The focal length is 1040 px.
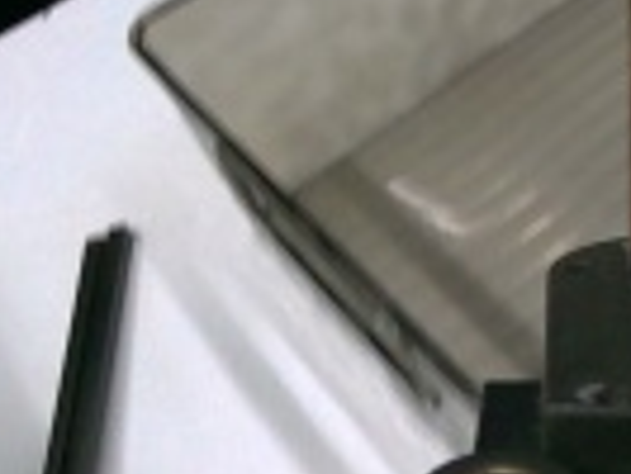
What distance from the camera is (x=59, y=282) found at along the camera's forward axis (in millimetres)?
337

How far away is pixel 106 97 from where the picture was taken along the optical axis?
388mm

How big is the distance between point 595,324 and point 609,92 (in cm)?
23.9

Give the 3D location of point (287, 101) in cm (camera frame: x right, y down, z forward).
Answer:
(-0.7, -3.9, 30.7)

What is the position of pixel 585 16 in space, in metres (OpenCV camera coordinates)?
(0.089, -0.073, 0.331)

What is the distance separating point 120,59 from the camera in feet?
1.312

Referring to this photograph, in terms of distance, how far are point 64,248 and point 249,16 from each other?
104mm

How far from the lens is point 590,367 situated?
0.252 feet

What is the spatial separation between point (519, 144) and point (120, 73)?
0.158 m

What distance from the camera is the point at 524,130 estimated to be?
310mm

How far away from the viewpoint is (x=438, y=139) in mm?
319

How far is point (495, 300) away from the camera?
273 mm

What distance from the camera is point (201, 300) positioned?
12.31 inches

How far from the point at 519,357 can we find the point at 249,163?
0.281 ft

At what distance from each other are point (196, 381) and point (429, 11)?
128 millimetres

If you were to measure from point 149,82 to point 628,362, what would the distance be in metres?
0.325

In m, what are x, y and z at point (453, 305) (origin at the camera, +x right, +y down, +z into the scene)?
(0.037, 0.018, 0.278)

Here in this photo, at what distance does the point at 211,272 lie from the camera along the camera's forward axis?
31.8cm
